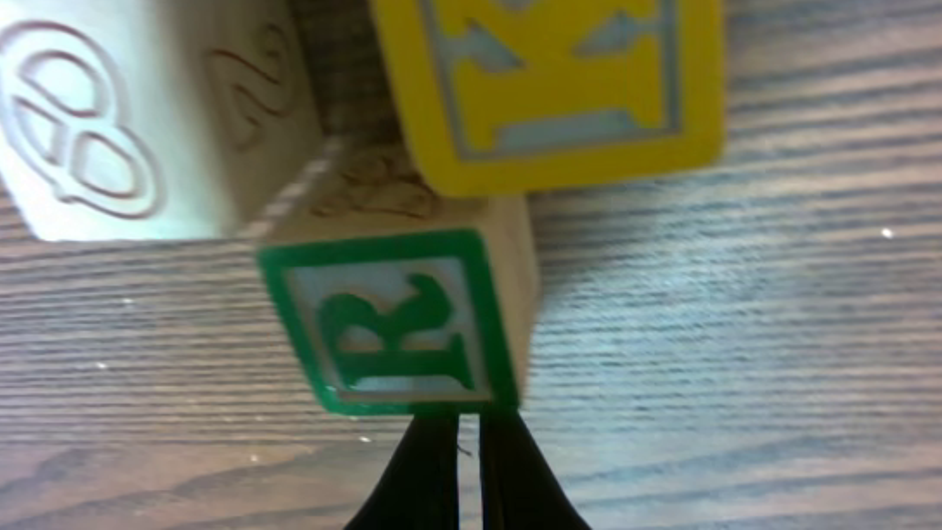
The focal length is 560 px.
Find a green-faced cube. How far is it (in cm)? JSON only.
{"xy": [402, 271], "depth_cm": 6.7}
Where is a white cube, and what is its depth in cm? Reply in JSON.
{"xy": [125, 73], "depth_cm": 5.9}
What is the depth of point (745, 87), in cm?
8.0
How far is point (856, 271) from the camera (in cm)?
9.2
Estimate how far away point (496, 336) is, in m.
0.070
